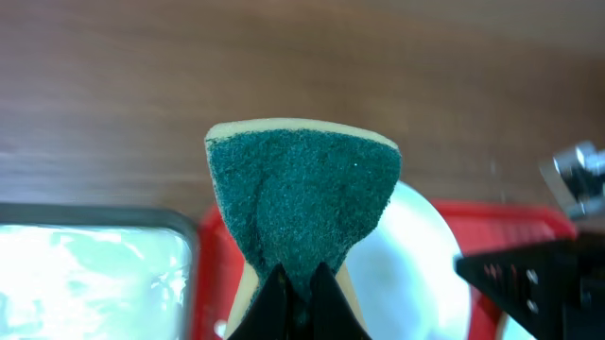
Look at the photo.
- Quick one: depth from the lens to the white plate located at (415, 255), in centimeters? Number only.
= 29.1
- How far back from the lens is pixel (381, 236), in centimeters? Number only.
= 28.8
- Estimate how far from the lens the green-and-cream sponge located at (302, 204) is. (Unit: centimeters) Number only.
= 8.7
